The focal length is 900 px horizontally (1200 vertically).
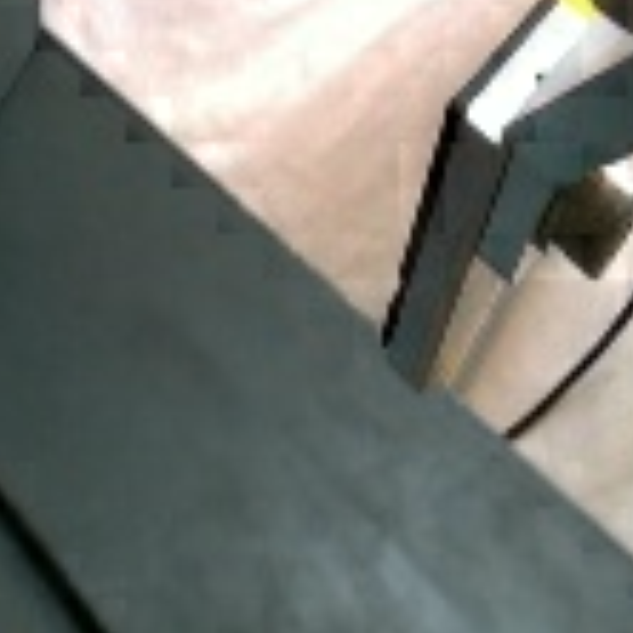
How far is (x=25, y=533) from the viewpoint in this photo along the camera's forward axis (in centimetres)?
39.2

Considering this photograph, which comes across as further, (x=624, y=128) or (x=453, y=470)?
(x=453, y=470)

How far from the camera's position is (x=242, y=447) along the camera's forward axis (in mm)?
435

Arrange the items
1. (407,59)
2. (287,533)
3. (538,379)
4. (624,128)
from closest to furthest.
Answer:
(624,128) → (287,533) → (538,379) → (407,59)

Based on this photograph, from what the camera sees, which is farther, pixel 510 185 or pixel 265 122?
pixel 265 122

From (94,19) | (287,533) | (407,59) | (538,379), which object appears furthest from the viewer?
(94,19)

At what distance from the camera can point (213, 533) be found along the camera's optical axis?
40.6 cm

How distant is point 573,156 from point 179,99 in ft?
1.88

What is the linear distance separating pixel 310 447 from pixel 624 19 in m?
0.35

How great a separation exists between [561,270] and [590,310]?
0.079ft

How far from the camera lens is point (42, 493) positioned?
40.2 centimetres

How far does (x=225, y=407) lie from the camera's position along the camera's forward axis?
44.6 cm

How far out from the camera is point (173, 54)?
2.192 feet

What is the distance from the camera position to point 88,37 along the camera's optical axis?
692 millimetres

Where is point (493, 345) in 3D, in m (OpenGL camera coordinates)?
(0.105, -0.013, -0.572)

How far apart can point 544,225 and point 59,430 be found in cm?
34.2

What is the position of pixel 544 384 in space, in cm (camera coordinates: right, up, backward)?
(13.2, -3.0, -56.0)

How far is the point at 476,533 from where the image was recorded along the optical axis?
43.2 centimetres

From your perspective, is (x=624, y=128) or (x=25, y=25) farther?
(x=25, y=25)

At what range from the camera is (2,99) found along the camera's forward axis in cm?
55.2

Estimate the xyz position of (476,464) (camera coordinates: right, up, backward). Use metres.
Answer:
(0.075, -0.054, -0.453)

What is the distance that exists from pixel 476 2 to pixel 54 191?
288 millimetres

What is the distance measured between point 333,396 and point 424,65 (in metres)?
0.22
